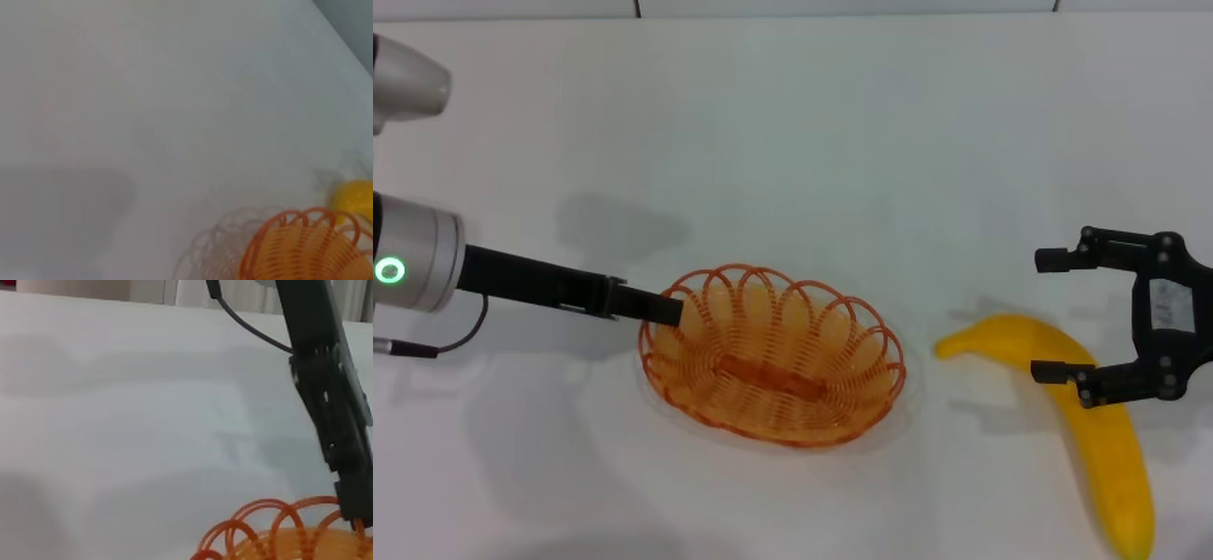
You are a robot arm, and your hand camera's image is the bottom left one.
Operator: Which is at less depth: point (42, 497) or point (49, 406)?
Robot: point (42, 497)
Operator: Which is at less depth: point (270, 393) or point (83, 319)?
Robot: point (270, 393)
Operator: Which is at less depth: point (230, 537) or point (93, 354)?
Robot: point (230, 537)
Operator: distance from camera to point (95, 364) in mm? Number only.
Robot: 721
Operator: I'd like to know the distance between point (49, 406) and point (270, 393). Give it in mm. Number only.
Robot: 175
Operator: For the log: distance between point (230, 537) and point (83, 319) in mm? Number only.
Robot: 460
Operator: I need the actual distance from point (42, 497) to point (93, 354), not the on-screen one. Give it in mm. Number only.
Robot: 244
